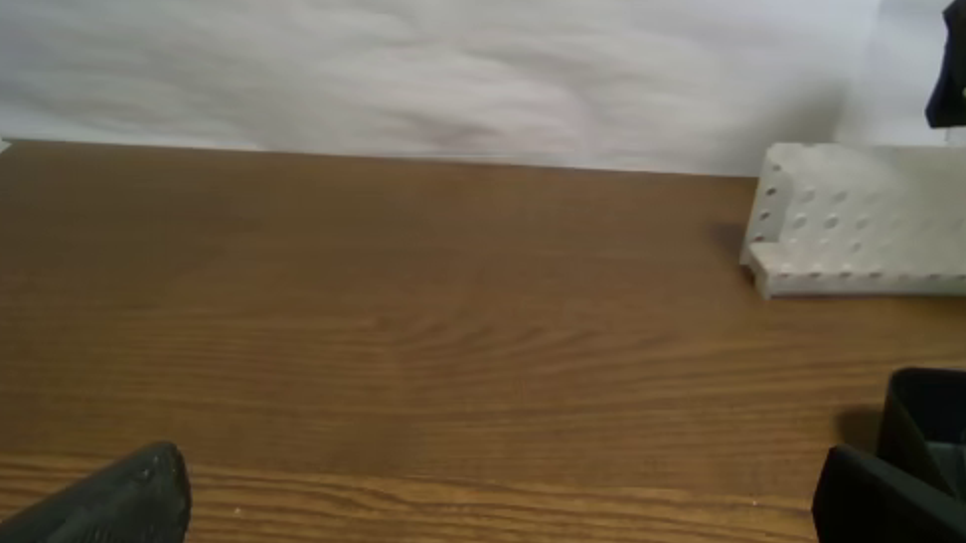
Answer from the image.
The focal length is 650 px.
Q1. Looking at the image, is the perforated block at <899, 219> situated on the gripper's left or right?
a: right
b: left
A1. a: right

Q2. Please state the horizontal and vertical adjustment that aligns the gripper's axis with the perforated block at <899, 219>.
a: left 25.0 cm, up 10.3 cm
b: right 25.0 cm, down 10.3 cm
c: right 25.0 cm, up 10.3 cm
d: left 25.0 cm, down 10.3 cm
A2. b: right 25.0 cm, down 10.3 cm

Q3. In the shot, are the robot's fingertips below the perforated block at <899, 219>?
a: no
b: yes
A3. b: yes

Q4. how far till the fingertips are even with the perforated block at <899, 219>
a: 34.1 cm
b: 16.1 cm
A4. a: 34.1 cm

